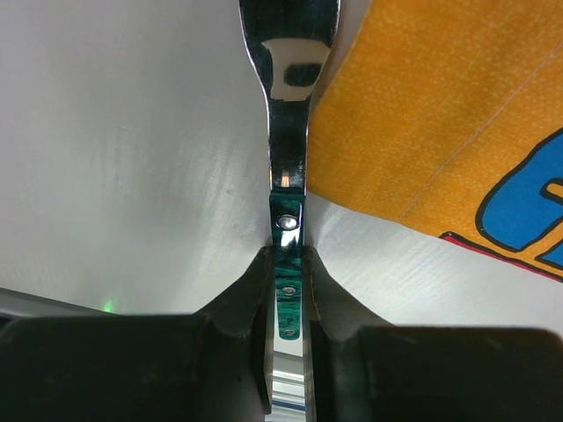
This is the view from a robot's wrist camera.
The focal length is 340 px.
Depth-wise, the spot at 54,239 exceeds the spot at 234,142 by 1.7 in.
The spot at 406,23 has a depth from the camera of 3.2 in.
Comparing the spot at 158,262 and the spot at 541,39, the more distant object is the spot at 158,262.
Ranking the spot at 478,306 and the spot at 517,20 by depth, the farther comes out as the spot at 478,306.
